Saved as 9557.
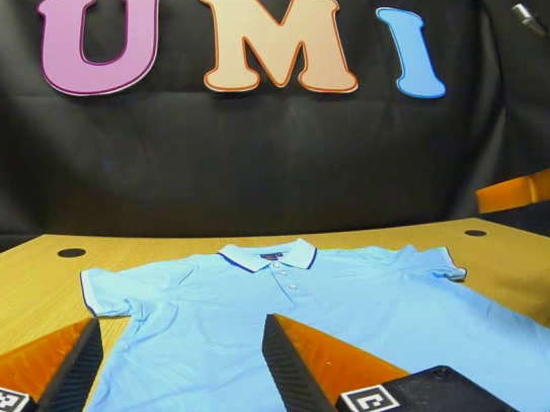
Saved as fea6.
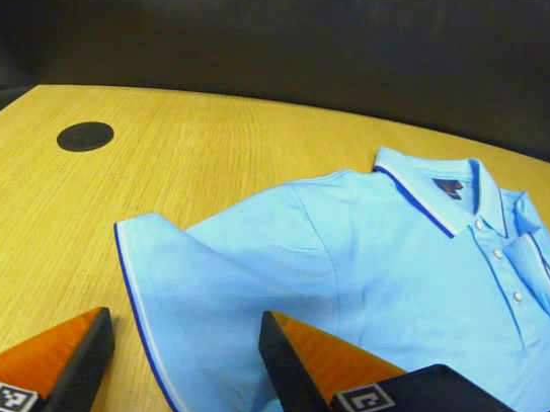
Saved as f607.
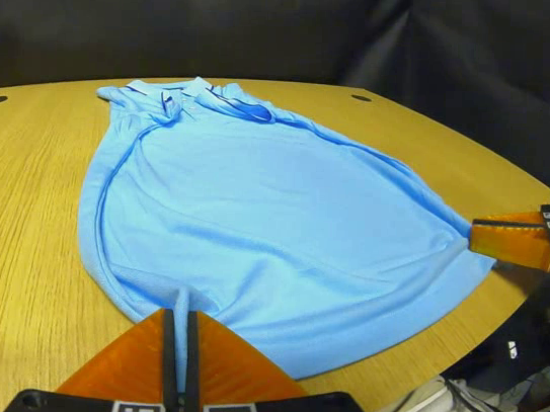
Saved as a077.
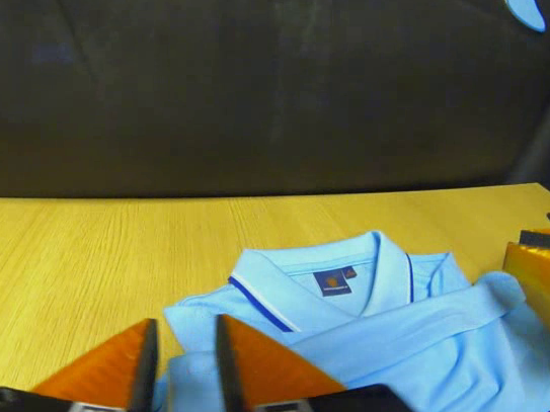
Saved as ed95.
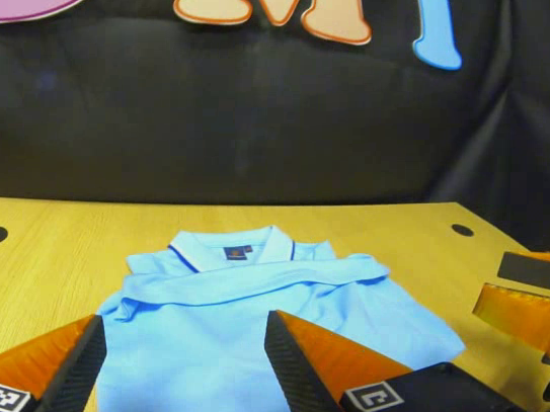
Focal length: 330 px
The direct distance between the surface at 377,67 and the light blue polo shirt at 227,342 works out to 53 centimetres.
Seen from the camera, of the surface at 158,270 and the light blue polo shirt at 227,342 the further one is the surface at 158,270.
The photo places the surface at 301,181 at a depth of 57 centimetres.
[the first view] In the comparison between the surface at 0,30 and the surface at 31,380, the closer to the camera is the surface at 31,380.
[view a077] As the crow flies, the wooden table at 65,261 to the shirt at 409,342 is 29 centimetres.
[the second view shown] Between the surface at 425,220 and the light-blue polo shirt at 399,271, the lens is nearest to the light-blue polo shirt at 399,271.
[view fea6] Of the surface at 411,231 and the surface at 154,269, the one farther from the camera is the surface at 411,231.
